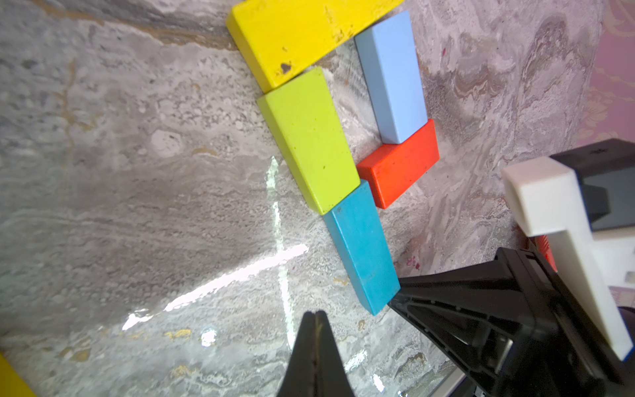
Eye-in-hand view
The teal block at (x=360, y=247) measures 3.1 centimetres across.
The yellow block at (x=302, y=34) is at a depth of 9.3 centimetres.
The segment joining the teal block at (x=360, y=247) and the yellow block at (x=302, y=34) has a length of 10.7 centimetres.
